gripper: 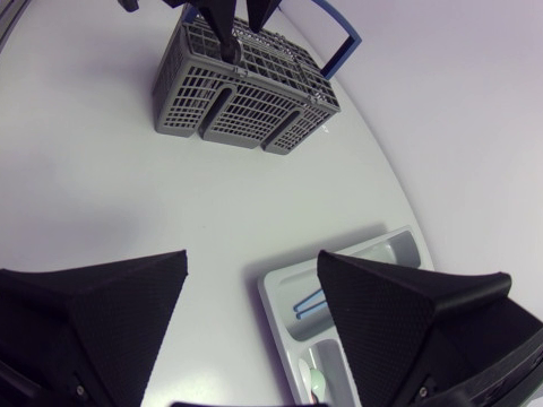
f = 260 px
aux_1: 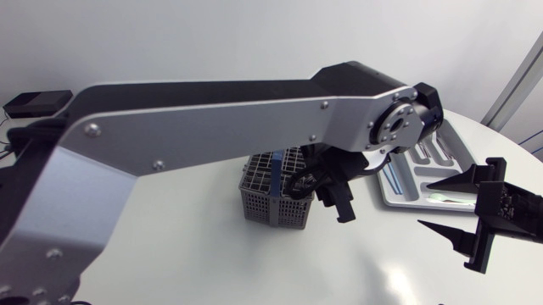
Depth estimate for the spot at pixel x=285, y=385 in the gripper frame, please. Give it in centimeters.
23.7 cm
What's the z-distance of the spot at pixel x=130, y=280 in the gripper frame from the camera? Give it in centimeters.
6.2 cm
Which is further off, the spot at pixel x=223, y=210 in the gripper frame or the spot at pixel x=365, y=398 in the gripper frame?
the spot at pixel x=223, y=210 in the gripper frame
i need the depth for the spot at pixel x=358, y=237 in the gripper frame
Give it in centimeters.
43.5 cm
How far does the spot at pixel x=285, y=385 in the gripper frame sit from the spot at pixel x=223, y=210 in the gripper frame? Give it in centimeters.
21.7 cm
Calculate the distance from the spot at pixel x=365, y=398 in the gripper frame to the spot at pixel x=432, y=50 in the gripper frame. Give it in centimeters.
79.5 cm
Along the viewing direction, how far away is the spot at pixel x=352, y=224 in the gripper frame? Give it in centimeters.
43.8 cm
